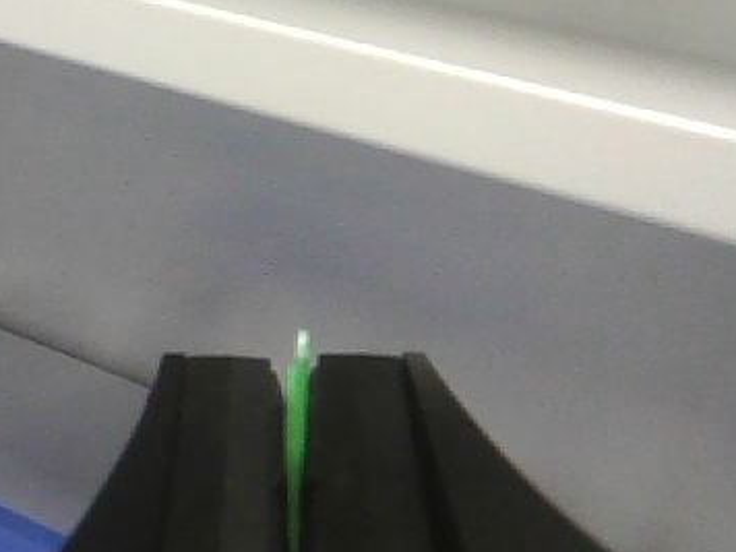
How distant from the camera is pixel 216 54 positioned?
201 millimetres

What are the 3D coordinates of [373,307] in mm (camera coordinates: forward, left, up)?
(589, -3, -18)

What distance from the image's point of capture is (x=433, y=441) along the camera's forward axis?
3.70 inches

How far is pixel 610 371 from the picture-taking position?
0.551 meters

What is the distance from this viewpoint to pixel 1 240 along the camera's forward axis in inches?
26.37

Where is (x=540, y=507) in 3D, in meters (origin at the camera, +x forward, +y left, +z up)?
(0.085, -0.013, -0.018)

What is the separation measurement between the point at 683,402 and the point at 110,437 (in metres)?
0.305

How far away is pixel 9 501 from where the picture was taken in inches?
19.86

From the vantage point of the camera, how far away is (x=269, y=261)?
0.606m

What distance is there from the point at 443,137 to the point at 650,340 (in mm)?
380

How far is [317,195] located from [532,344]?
0.474ft

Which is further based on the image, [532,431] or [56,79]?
[56,79]

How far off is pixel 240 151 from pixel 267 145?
18mm

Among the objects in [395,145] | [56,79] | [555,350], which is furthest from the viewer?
[56,79]

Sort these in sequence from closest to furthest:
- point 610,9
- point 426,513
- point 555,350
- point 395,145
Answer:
point 426,513, point 395,145, point 610,9, point 555,350

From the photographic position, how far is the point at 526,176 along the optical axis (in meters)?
0.186

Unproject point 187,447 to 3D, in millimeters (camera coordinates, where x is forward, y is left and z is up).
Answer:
(94, 16, -16)

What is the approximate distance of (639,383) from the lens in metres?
0.548

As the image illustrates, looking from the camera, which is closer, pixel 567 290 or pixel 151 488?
pixel 151 488

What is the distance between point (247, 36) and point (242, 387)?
11.2 cm

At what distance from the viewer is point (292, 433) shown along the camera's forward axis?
0.098 meters

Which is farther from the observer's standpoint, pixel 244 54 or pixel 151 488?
pixel 244 54
